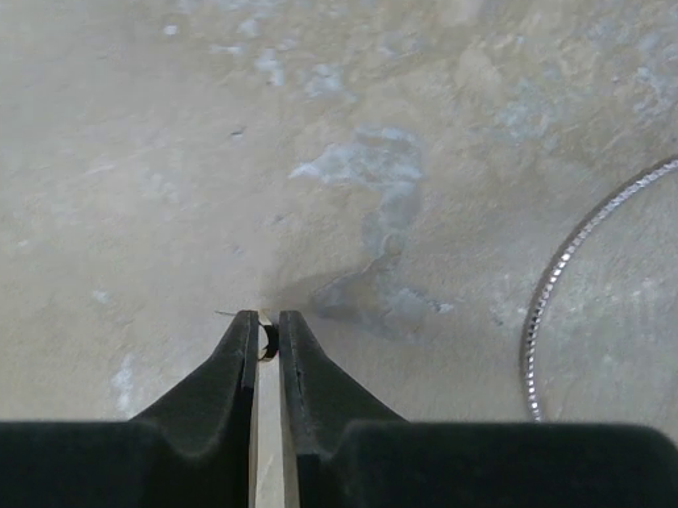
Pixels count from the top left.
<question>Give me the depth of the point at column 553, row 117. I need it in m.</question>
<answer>The point at column 553, row 117 appears at a camera distance of 0.142 meters.</answer>
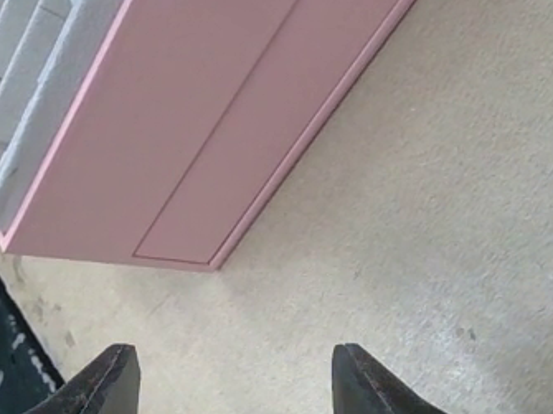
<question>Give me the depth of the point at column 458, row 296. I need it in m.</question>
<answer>The point at column 458, row 296 appears at a camera distance of 0.181 meters.</answer>
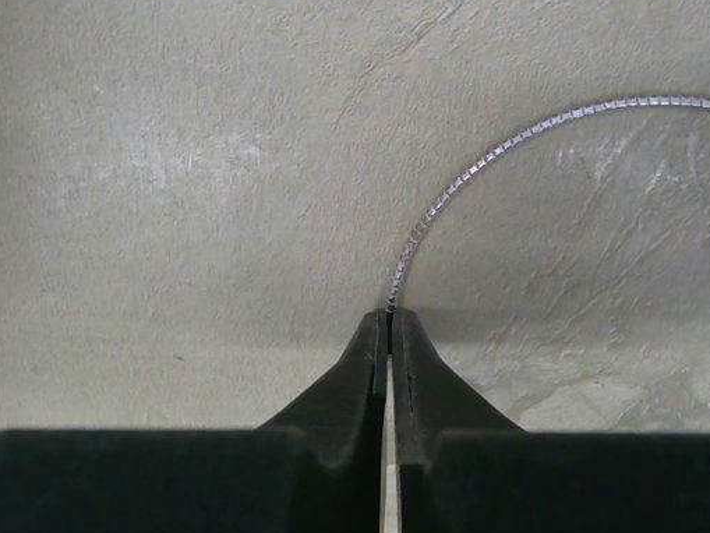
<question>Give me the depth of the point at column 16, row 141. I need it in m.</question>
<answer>The point at column 16, row 141 appears at a camera distance of 0.135 meters.</answer>
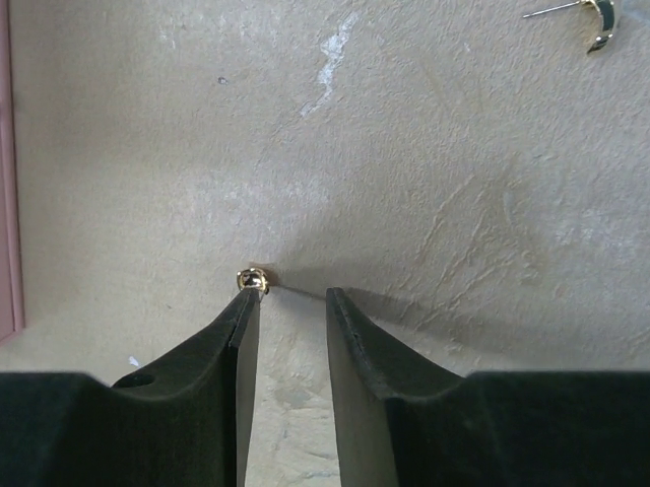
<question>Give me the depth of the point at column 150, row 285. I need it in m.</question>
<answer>The point at column 150, row 285 appears at a camera distance of 0.178 meters.</answer>
